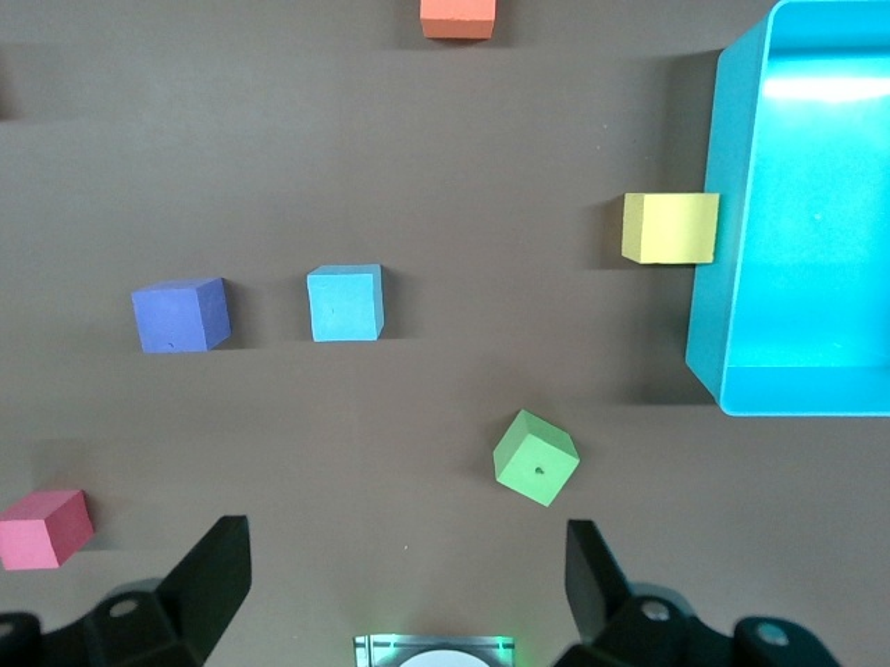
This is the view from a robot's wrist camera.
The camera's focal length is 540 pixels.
By how much, and which way, is the blue block at x=344, y=292 off to the side of the gripper? In centimeters, please. -> Left 7.9 cm
How much reach is still needed along the approach axis to get level with the blue block at x=344, y=292? In centimeters, please. -> 32.9 cm
